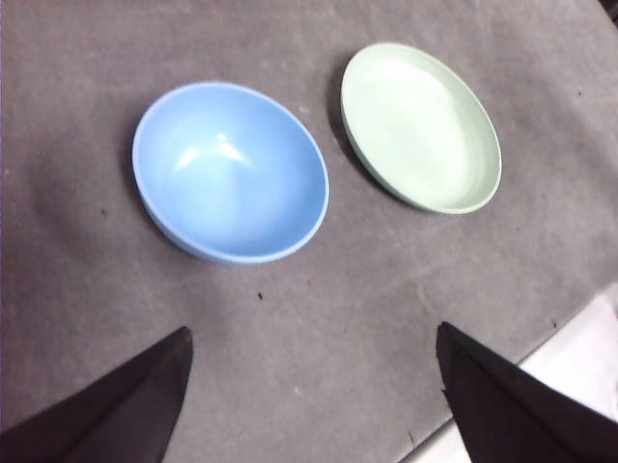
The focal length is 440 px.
Looking at this frame, how far are the fingertips from the blue bowl @ [230, 170]?
0.249 metres
What's the remaining forward stroke to the green plate @ [420, 124]?
0.392 metres
In this wrist-cam shot, is the green plate @ [420, 124] on the left or the right side of the fingers?
right
Does the robot need to move its hand up or down, as its camera sees things, to point at the green plate @ [420, 124]?
up
